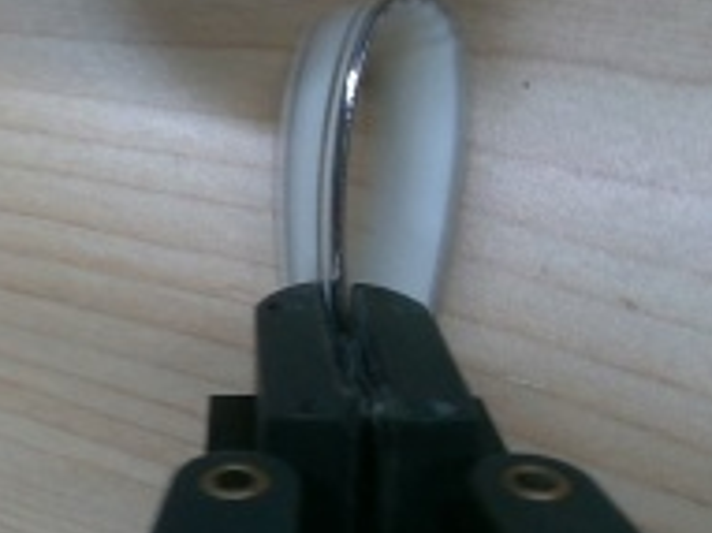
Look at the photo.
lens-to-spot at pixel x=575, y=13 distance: 122 mm
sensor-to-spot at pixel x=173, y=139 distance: 129 mm
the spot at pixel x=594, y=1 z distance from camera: 122 mm
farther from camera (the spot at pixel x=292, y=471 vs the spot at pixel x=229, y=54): the spot at pixel x=229, y=54
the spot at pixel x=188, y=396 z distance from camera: 124 mm
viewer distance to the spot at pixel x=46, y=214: 130 mm
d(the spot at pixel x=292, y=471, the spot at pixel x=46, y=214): 78 mm
